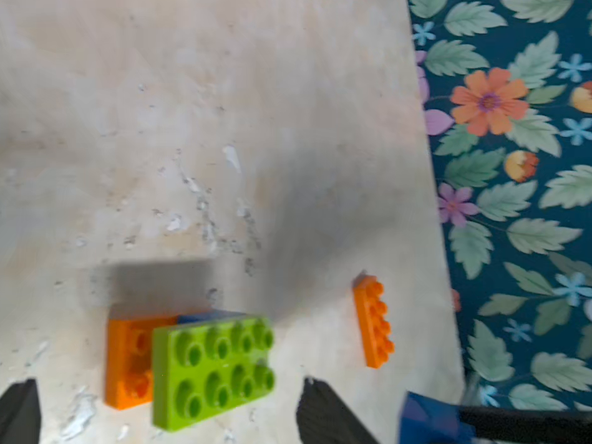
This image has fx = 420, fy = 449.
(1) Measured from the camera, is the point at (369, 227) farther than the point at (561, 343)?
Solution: no
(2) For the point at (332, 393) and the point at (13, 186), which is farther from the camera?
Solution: The point at (13, 186) lies farther out.
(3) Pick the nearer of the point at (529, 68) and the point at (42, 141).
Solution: The point at (42, 141).
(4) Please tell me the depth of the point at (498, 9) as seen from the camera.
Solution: 0.677 m.
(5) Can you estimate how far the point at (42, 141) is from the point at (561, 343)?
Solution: 0.748 m
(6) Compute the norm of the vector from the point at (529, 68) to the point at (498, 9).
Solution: That's roughly 0.091 m.
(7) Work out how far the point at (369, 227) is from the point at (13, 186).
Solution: Estimated: 0.348 m.
